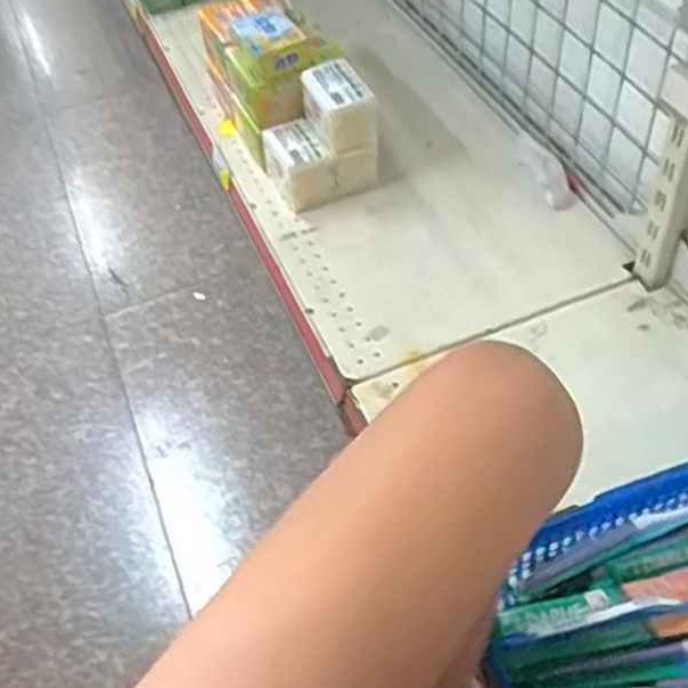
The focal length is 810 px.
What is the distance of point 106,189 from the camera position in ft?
4.893

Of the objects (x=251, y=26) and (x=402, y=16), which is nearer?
(x=251, y=26)

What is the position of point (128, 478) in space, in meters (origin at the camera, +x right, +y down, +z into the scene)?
(-0.274, 0.171, 1.042)

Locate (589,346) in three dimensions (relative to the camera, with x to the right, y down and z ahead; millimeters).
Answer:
(261, 3, 858)

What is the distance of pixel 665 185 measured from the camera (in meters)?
0.846

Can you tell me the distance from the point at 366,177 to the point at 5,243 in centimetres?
68.8

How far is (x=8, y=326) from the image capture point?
1241 millimetres

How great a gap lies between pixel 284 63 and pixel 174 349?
16.50 inches

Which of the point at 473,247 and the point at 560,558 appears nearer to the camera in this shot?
the point at 560,558

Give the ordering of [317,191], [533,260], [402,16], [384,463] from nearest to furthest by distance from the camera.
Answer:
[384,463] → [533,260] → [317,191] → [402,16]

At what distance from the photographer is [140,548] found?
971mm

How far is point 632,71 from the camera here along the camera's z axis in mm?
889

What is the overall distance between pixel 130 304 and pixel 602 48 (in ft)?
2.534

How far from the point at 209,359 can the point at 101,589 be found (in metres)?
0.343

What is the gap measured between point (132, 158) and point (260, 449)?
72.0 centimetres

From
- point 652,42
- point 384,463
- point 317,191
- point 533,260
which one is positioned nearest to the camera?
point 384,463

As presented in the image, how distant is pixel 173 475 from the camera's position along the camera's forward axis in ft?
3.401

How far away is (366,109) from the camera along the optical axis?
38.90 inches

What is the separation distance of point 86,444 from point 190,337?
21.0 cm

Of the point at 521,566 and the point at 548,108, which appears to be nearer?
the point at 521,566

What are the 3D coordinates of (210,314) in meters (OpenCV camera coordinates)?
(-0.198, -0.043, 1.216)

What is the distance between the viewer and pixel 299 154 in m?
1.011

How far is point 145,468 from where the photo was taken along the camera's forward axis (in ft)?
3.447
